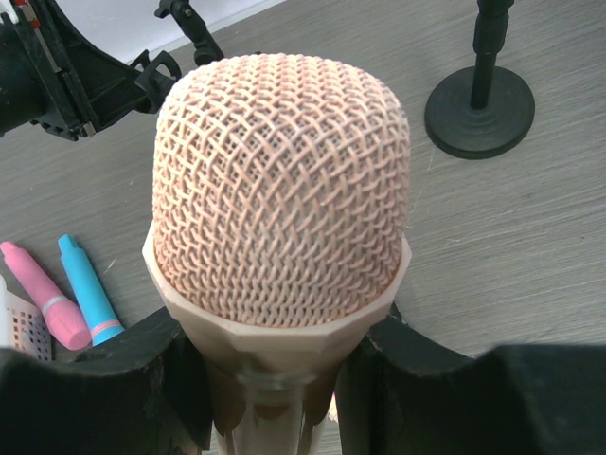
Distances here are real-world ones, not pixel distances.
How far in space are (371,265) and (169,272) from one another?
37 mm

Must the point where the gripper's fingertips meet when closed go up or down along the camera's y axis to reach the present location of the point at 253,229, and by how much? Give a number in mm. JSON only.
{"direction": "up", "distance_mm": 20}

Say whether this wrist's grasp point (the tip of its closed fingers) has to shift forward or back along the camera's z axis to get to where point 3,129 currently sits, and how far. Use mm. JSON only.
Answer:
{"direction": "forward", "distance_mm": 117}

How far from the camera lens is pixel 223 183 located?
0.063 m

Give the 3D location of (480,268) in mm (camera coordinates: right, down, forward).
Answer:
(175, 41, 411)

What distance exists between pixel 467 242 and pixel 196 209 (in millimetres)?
400

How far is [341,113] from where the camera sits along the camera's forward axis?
66 millimetres

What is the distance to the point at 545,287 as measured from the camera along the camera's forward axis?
0.389 metres

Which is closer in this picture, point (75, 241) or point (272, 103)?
point (272, 103)

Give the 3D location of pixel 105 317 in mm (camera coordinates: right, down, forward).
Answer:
(-241, 109, 486)

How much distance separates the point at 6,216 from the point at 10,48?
49.3 cm

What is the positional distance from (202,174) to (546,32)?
534 millimetres

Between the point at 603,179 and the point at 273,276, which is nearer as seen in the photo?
the point at 273,276

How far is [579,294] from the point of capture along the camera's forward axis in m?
0.379

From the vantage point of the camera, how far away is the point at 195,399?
88 mm

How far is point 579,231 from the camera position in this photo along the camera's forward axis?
395mm

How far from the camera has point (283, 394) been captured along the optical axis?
0.296 feet

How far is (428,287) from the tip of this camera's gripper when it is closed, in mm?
306

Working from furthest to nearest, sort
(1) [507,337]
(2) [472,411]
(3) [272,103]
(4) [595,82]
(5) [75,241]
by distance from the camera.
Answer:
(5) [75,241]
(4) [595,82]
(1) [507,337]
(3) [272,103]
(2) [472,411]

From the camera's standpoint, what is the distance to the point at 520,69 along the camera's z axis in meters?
0.461

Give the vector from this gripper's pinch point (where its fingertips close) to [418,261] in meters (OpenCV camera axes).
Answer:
(0.129, 0.015, 0.282)

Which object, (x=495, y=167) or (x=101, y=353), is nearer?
(x=101, y=353)

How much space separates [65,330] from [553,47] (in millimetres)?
649

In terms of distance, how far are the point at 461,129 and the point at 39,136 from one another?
661 mm

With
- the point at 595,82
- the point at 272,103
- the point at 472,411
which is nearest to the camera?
the point at 472,411

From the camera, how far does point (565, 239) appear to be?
397mm

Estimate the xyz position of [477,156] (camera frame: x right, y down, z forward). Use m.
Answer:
(0.184, -0.074, 0.441)
